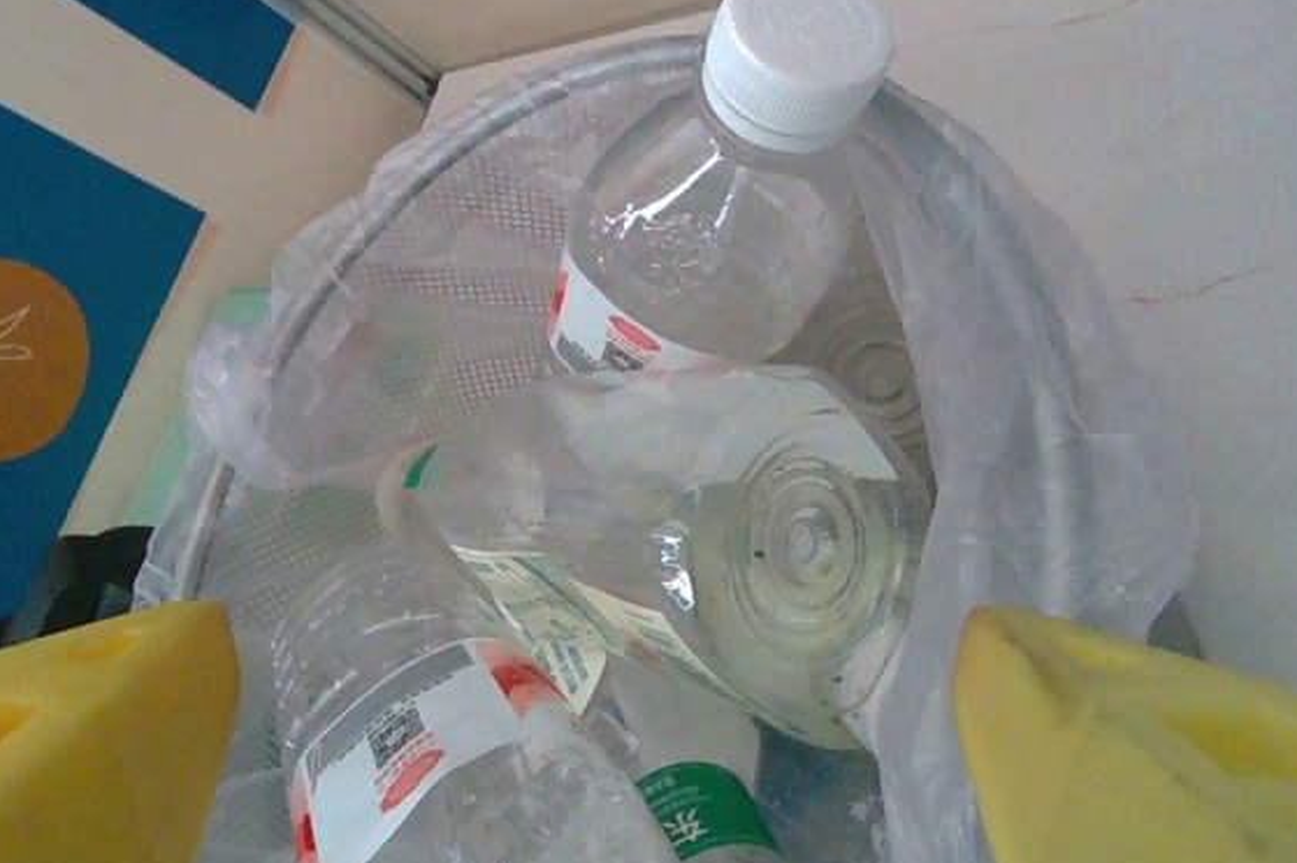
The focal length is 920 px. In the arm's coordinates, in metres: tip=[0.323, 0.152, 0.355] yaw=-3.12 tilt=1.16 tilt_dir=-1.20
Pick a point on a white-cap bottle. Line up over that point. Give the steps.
White-cap bottle: pixel (713, 219)
Going straight down, the gripper lands at: (1191, 829)
Error right in the picture ≈ -0.010 m
Error up in the picture ≈ 0.094 m
Picture right, in the arm's axes = (cos(yaw), sin(yaw)) = (cos(-3.12), sin(-3.12)) = (-1.000, -0.022)
Picture up, in the arm's axes = (-sin(yaw), cos(yaw)) = (0.022, -1.000)
Move = error right × picture right + error up × picture up = -0.010 × (-1.000, -0.022) + 0.094 × (0.022, -1.000) = (0.012, -0.094) m
New position = tip + move = (0.323, 0.152) + (0.012, -0.094) = (0.335, 0.058) m
Distance to move = √(0.012² + (-0.094)²) = 0.095 m
Already lined up (within 0.02 m)? 0.095 ≥ 0.02, so no
